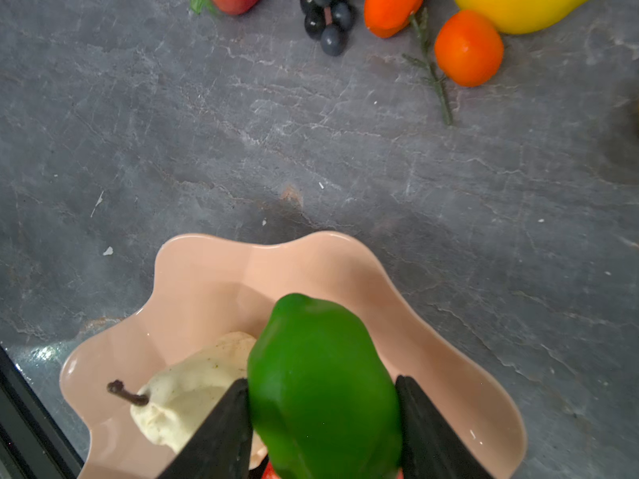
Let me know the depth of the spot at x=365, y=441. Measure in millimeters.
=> ~73 mm.
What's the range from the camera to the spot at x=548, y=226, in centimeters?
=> ~17.4 cm.
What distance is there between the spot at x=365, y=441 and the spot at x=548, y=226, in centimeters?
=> ~18.1 cm.
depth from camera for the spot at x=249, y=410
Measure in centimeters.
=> ~8.7 cm.
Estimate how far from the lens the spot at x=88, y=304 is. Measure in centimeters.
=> ~24.2 cm.
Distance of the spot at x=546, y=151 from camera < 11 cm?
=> Nope.
